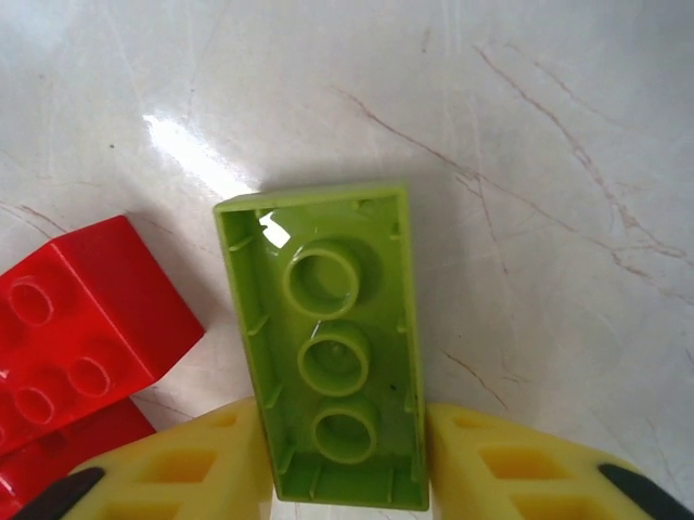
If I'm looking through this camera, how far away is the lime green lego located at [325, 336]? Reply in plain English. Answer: The lime green lego located at [325, 336] is at a depth of 78 millimeters.
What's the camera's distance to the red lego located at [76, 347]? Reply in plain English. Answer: From the viewpoint of this photo, the red lego located at [76, 347] is 80 millimeters away.
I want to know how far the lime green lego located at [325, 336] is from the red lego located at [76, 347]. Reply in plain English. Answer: A straight line from the lime green lego located at [325, 336] to the red lego located at [76, 347] would be 47 millimeters long.
